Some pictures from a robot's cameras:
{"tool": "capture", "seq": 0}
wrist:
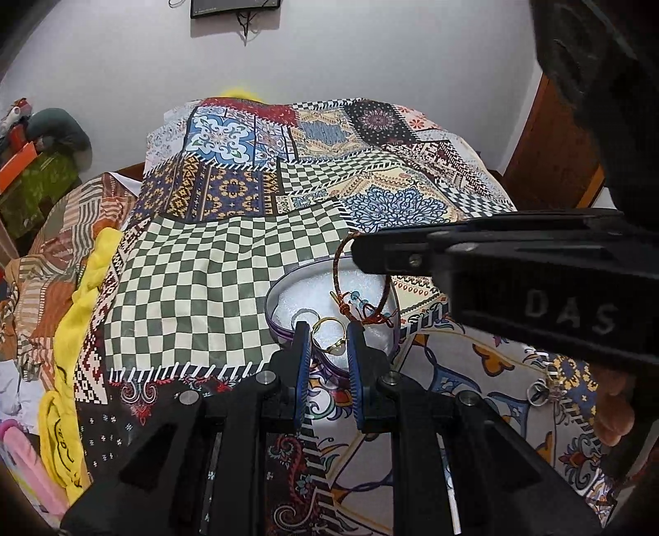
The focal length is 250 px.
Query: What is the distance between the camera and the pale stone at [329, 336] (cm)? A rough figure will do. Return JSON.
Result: {"answer_cm": 17}
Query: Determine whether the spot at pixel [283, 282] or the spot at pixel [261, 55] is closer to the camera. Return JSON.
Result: {"answer": "spot at pixel [283, 282]"}
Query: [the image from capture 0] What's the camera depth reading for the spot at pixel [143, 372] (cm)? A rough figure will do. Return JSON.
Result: {"answer_cm": 15}
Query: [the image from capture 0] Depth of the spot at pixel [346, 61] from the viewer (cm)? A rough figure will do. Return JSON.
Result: {"answer_cm": 97}
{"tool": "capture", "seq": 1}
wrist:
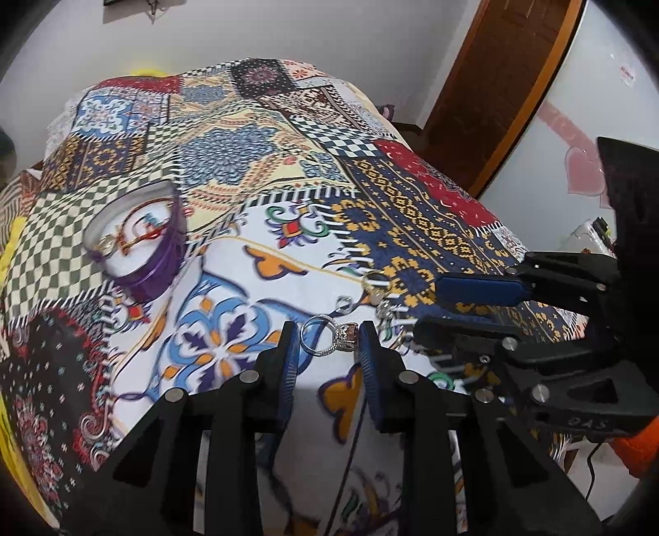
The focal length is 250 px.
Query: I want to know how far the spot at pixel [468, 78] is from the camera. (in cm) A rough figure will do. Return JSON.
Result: {"answer_cm": 129}
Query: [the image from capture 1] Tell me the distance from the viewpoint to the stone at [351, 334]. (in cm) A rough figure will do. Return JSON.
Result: {"answer_cm": 13}
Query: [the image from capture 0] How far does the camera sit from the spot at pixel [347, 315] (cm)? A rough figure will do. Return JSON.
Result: {"answer_cm": 18}
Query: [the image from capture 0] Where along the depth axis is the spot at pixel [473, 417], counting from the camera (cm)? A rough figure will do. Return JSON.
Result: {"answer_cm": 6}
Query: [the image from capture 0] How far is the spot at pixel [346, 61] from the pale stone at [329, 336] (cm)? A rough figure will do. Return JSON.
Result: {"answer_cm": 135}
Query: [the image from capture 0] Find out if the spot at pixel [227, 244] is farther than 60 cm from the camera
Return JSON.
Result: {"answer": false}
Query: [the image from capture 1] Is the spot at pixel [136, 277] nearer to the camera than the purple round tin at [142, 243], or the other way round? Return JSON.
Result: {"answer": "spot at pixel [136, 277]"}
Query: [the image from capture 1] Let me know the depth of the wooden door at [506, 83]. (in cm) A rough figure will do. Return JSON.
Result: {"answer_cm": 103}
